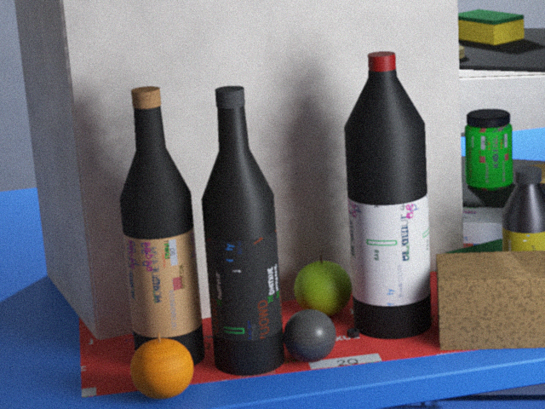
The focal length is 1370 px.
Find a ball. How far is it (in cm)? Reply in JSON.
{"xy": [309, 336], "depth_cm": 144.0}
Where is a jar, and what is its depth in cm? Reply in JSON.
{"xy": [489, 149], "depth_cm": 197.6}
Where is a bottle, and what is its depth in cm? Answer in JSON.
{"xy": [241, 250], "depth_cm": 140.7}
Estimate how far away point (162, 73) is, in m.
1.517
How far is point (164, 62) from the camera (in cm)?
151.5
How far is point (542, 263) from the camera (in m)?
1.488
